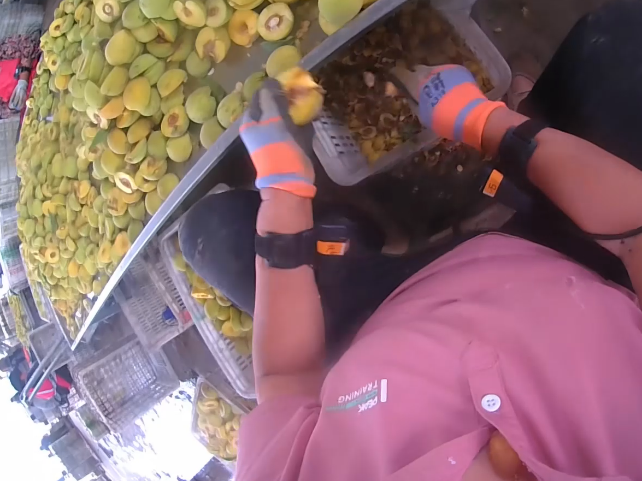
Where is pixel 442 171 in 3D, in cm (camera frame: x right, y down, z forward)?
(29.2, -16.8, 76.3)

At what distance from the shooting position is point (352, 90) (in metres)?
0.67

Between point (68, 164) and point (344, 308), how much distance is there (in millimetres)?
965

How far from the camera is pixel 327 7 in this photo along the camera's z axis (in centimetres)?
31.1

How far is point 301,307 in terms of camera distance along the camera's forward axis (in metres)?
0.37

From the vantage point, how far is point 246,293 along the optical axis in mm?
430

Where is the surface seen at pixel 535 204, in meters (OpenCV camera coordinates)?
(0.221, -0.038, 0.296)

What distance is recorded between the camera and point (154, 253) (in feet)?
3.29

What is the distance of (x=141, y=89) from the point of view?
1.590ft

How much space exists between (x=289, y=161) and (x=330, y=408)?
218 millimetres

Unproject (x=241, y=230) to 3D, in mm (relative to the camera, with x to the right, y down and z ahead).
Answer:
(-100, -13, 415)

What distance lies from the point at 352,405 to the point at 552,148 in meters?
0.29

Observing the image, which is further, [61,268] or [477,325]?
[61,268]

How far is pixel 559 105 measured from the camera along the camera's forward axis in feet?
0.88

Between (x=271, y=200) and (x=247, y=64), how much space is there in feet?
0.99

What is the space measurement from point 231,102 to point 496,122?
372 mm

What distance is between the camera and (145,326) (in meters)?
1.20

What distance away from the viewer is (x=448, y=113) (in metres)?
0.35

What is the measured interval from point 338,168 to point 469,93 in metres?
0.29
